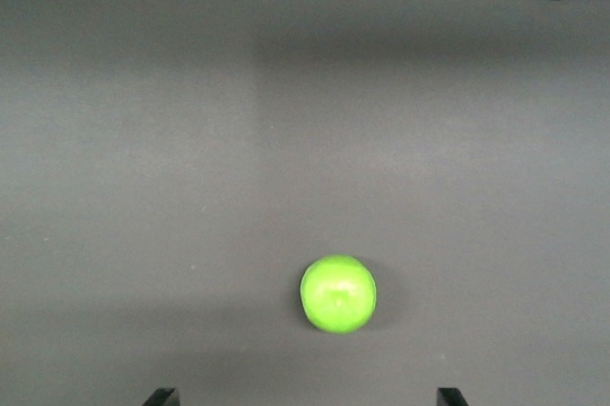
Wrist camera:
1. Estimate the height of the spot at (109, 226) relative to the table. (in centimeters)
It's 0.0 centimeters up.
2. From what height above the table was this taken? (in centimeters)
It's 47.0 centimeters up.
